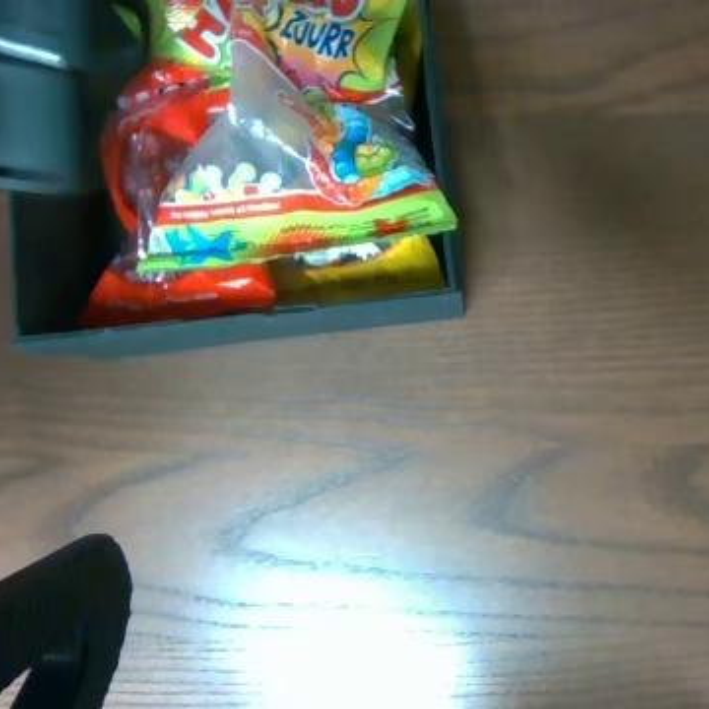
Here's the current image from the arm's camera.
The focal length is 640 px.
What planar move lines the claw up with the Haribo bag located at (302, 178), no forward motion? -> Approximately 5.2 cm to the left and 2.8 cm up.
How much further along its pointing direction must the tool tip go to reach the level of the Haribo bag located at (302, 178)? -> 18.8 cm from the fingertips.
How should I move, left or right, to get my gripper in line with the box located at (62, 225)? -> I'd say left.
